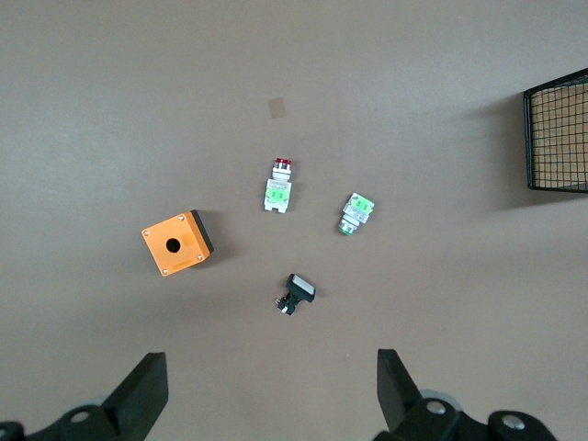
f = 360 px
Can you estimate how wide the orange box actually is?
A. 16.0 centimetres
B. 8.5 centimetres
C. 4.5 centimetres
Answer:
B
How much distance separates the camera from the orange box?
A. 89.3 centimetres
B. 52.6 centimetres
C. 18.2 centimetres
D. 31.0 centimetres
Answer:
B
